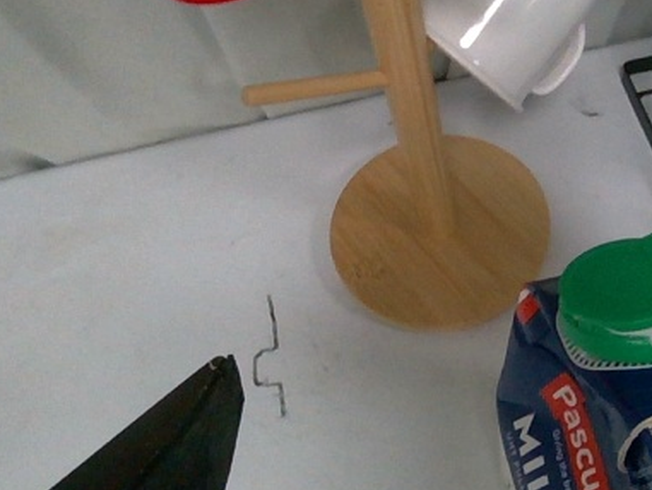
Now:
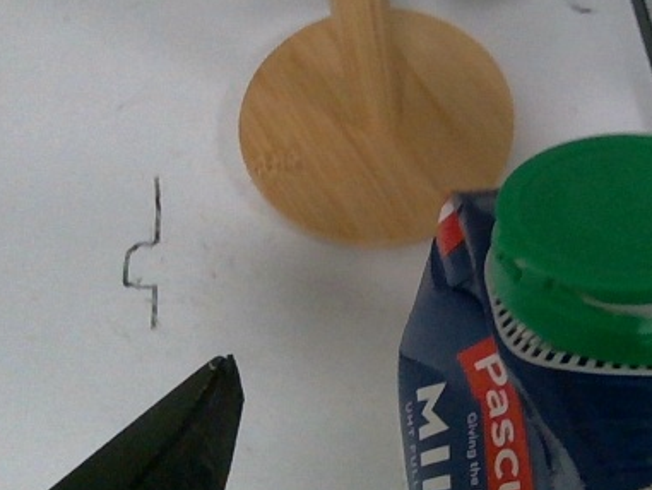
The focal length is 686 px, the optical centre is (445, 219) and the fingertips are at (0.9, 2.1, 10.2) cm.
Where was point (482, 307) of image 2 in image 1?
[554, 354]
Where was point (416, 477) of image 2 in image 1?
[522, 483]
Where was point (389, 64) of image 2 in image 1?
[447, 185]
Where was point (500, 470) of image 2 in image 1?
[581, 463]
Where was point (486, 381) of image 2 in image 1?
[562, 405]
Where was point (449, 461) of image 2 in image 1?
[544, 466]
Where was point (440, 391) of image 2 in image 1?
[531, 419]
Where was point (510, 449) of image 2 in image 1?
[585, 448]
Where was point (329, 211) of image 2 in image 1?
[411, 304]
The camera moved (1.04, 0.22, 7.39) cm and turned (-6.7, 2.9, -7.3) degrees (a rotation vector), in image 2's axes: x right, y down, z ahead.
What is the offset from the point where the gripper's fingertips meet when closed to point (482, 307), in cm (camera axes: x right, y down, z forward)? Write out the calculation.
In image 1: (554, 354)
Lens distortion: small, but the point shifts too little to triangulate reliably
Depth ≈ 13.1 cm
Right of the camera = (x − centre x) × depth ÷ focal length = (482 − 445) × 13.1 ÷ 686 = 0.7 cm
Down from the camera = (y − centre y) × depth ÷ focal length = (307 − 219) × 13.1 ÷ 686 = 1.7 cm
Offset = (right, down, depth) − fingertips = (0.7, 1.7, 13.1) − (0.9, 2.1, 10.2) = (-0.2, -0.4, 2.9) cm
Would the fingertips close on that exact spot? no
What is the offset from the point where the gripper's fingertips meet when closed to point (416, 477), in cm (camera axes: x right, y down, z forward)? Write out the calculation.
In image 1: (522, 483)
Lens distortion: small
Corrected for the turn = (522, 483) rotated by (6.7, -2.9, 7.3) degrees = (457, 399)
Disparity in y = 399 − 477 = -78 px
Pixels from centre = 399 − 219 = 180 px
Depth = (focal length × move down − pixels from centre × move ahead) ÷ disparity = (686 × 0.22 − 180 × 7.39) ÷ (-78) = (150.92 − 1330.2) ÷ (-78) = -1179.28 ÷ (-78) = 15.1 cm
Right of the camera = (x − centre x) × depth ÷ focal length = (416 − 445) × 15.1 ÷ 686 = -0.6 cm
Down from the camera = (y − centre y) × depth ÷ focal length = (477 − 219) × 15.1 ÷ 686 = 5.7 cm
Offset = (right, down, depth) − fingertips = (-0.6, 5.7, 15.1) − (0.9, 2.1, 10.2) = (-1.5, 3.6, 4.9) cm
Would the fingertips close on that exact spot? no
